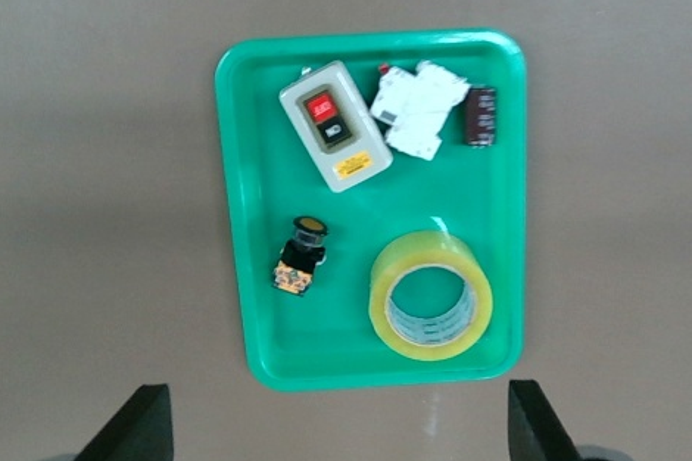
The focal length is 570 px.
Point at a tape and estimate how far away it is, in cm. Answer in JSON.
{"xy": [443, 336], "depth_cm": 53.1}
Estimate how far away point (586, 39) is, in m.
0.504
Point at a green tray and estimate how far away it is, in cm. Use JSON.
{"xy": [312, 340], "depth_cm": 56.9}
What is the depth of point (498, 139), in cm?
51.1
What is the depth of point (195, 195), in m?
0.529
